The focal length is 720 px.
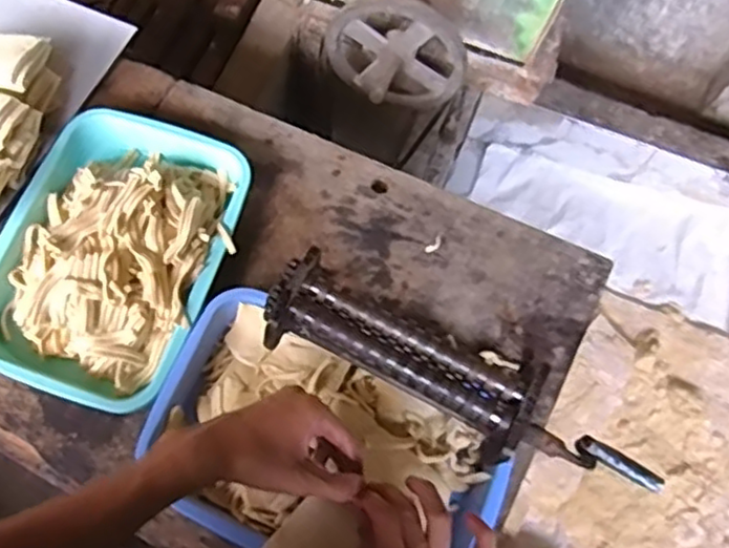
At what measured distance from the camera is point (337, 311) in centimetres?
47.9

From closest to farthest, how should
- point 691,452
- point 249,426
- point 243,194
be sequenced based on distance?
point 249,426
point 243,194
point 691,452

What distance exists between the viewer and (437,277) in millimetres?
773

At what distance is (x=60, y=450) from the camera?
0.647 meters

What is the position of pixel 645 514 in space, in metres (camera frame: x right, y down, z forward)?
(0.537, 0.473, 1.502)

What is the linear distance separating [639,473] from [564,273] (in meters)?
0.256

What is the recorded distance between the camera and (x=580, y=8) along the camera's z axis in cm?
193.6

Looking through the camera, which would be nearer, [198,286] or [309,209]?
[198,286]

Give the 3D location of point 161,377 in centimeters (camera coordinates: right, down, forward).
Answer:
(-19.2, 9.8, 65.1)

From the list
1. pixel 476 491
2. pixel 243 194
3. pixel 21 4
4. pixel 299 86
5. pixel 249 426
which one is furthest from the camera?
pixel 299 86

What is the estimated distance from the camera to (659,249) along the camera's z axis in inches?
70.35

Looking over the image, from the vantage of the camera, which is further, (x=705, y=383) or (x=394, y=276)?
(x=705, y=383)

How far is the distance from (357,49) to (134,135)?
456 millimetres

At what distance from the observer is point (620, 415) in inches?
61.18

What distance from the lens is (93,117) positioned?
76.5cm

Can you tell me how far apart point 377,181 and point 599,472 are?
3.244ft

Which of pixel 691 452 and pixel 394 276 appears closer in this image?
pixel 394 276

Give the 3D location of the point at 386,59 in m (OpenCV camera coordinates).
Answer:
(0.025, -0.303, 1.047)

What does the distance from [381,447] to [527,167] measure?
1.278 m

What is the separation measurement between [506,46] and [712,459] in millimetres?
990

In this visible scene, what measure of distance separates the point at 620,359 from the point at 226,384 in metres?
1.127

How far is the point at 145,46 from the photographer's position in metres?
1.378

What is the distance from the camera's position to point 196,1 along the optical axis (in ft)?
4.582
